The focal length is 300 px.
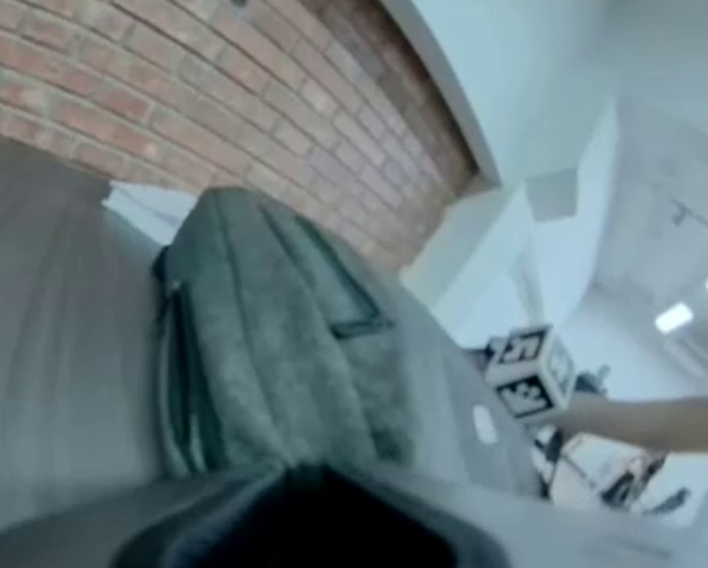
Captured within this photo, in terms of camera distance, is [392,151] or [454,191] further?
[454,191]

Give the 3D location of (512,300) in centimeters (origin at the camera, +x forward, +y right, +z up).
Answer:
(259.6, 140.6, -12.3)

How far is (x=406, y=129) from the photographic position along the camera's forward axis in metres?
0.897

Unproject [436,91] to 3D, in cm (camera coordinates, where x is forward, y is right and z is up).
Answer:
(88.7, 27.4, 60.7)

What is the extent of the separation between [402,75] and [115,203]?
31.46 inches

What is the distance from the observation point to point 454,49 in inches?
26.46

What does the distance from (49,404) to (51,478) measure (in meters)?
0.044

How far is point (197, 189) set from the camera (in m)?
0.605

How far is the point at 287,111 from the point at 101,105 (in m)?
0.397

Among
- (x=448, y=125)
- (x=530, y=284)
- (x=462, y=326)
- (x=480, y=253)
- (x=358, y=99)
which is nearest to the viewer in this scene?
(x=358, y=99)

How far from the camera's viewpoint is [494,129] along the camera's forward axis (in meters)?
0.946

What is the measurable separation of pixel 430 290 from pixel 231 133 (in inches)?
36.62

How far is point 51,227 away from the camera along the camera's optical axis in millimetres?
223

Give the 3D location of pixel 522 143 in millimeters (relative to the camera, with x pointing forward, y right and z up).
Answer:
(1113, 675, 557)

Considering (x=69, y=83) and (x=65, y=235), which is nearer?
(x=65, y=235)

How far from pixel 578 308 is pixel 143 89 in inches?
238.34

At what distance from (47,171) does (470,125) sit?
1087 millimetres

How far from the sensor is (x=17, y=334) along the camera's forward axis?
112mm

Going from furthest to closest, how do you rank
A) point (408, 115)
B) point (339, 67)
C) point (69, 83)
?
1. point (408, 115)
2. point (339, 67)
3. point (69, 83)

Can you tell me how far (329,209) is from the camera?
87.6cm

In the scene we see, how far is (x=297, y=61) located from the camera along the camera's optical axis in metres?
0.598

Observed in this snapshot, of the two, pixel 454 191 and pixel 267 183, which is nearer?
pixel 267 183

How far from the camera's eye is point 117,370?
15.4cm
